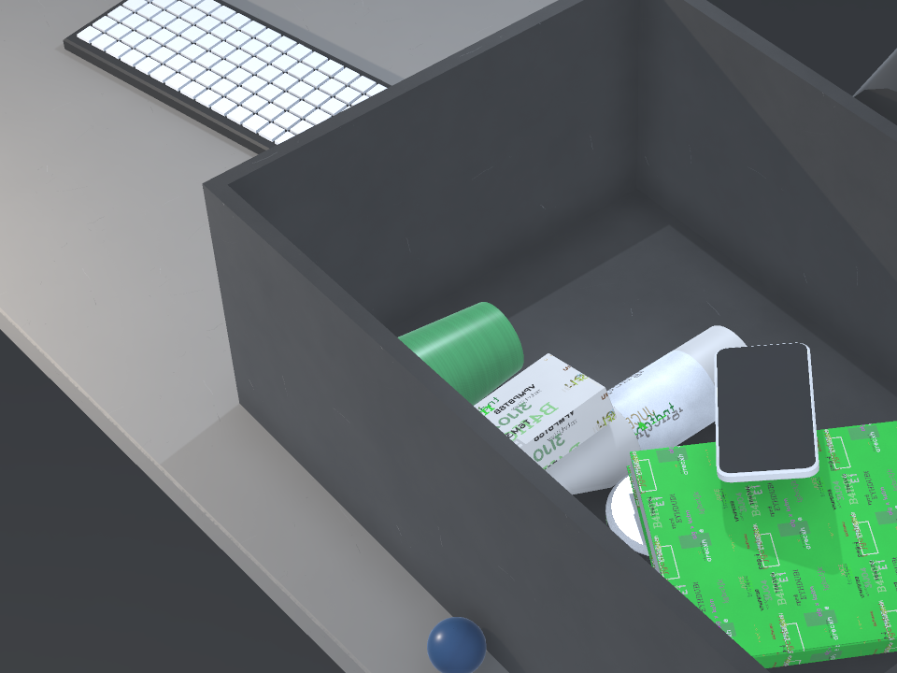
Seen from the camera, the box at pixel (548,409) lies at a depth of 1.52 m.
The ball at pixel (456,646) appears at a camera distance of 1.45 m.
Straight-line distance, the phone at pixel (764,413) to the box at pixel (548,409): 0.15 m.
